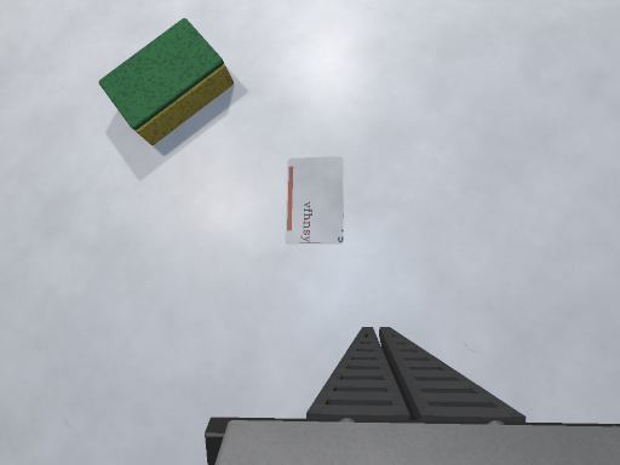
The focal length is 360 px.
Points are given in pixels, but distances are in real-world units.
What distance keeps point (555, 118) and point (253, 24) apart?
1.062 feet

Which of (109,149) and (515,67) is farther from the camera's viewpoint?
(109,149)

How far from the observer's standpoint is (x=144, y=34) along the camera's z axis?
0.42m

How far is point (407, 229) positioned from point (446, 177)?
0.06m

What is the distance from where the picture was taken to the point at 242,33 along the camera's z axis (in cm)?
40.3

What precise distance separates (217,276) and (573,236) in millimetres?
316

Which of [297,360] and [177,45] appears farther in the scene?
[177,45]

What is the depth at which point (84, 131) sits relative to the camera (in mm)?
397

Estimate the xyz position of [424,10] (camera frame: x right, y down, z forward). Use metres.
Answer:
(0.121, -0.234, 0.382)

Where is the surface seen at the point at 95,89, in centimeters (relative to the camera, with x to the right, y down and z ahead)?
(-24.3, -16.2, 40.9)

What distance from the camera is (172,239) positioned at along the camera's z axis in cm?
35.5

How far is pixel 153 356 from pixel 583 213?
401 mm

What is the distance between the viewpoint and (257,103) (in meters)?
0.38

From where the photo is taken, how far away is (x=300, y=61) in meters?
0.39

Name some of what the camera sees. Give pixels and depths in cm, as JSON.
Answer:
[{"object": "sponge", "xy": [167, 81], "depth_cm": 35.3}, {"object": "card", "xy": [314, 200], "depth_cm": 34.6}]

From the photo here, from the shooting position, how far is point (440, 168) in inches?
13.36

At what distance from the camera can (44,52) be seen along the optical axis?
43.1cm

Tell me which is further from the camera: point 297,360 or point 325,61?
point 325,61
